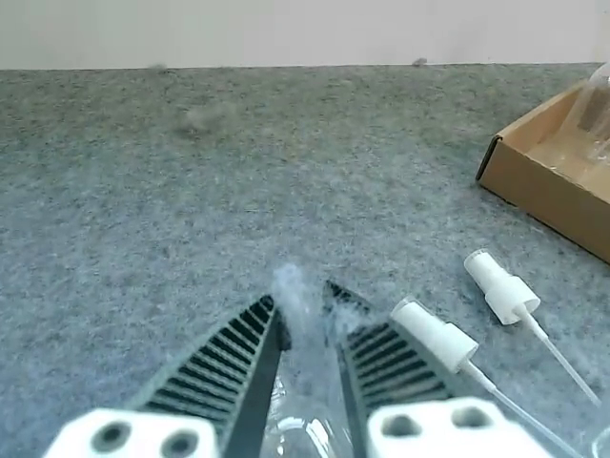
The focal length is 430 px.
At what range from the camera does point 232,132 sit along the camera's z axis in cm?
35.0

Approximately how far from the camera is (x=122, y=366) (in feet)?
0.68

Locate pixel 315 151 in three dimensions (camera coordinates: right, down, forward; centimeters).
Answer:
(0.9, -5.9, 33.9)

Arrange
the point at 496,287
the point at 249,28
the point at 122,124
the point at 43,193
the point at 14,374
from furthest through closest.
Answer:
1. the point at 249,28
2. the point at 122,124
3. the point at 43,193
4. the point at 496,287
5. the point at 14,374

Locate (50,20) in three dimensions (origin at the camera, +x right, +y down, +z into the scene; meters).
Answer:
(-0.221, -0.180, 0.376)

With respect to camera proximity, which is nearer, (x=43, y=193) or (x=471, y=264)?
(x=471, y=264)

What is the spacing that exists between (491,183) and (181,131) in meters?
0.24

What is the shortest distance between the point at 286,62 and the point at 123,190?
0.22 metres

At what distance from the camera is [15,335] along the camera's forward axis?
8.47 inches

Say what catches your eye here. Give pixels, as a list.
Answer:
- topless clear bottle [305,420]

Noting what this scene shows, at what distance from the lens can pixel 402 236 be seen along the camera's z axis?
280 mm

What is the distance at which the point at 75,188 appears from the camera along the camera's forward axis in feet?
0.96

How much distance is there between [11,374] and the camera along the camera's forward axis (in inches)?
7.92

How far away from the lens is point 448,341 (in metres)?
0.21

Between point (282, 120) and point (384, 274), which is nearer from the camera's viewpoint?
point (384, 274)

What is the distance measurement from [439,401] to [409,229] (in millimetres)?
207

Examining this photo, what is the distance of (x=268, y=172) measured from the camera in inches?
12.50
